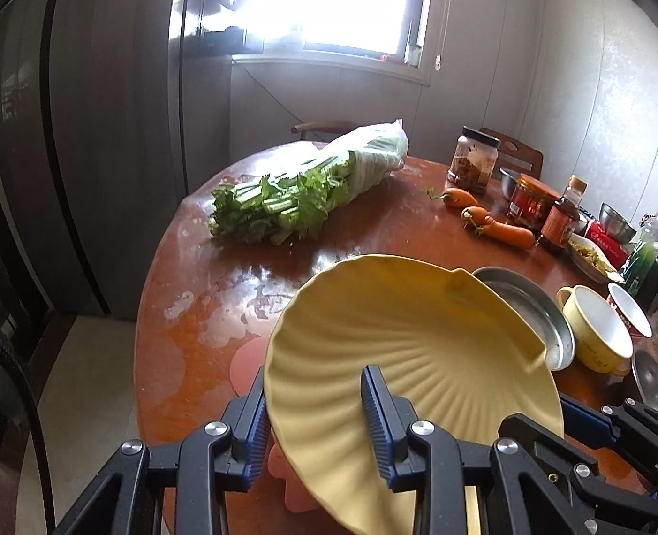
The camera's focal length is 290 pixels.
> Which is at a greater distance from the camera, the point at column 406, row 70 or the point at column 391, row 433?
It's the point at column 406, row 70.
> whether the point at column 305, row 138 is farther from the viewer than the point at column 217, row 287
Answer yes or no.
yes
> need distance the point at column 305, row 138 to the point at column 317, row 136
(Unit: cm)
Just about 6.0 centimetres.
> How distant is the point at column 129, row 448 from the point at column 391, row 433? (Unit: cm)
I'd say 7.9 centimetres.
> Tell me the distance between the camera and the point at column 129, row 448. (Unit: cm)
5.6 centimetres.
> Does the camera see the point at column 317, row 136 from a shorter distance than the point at column 97, row 210? Answer yes or no.
no
